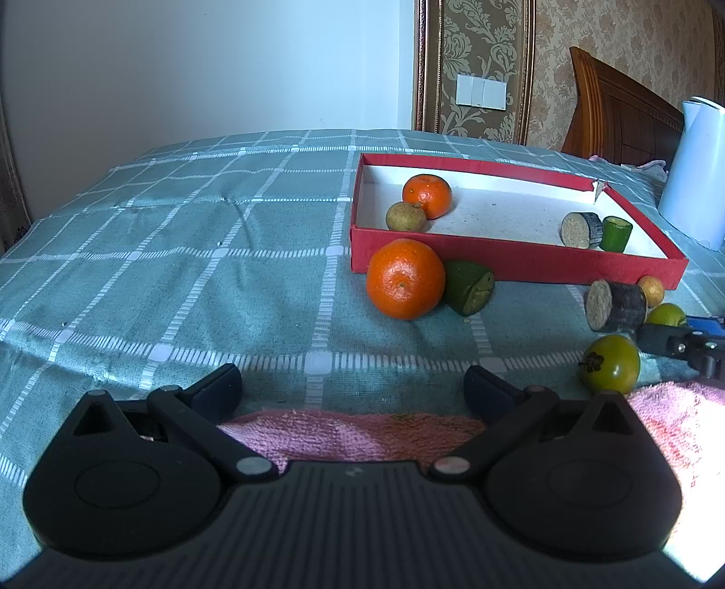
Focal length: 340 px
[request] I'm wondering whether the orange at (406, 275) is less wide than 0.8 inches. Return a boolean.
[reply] False
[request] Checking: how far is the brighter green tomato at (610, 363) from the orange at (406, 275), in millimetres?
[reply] 115 millimetres.
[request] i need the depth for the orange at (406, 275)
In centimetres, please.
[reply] 17.0 centimetres.
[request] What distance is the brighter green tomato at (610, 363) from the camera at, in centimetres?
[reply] 12.4 centimetres.
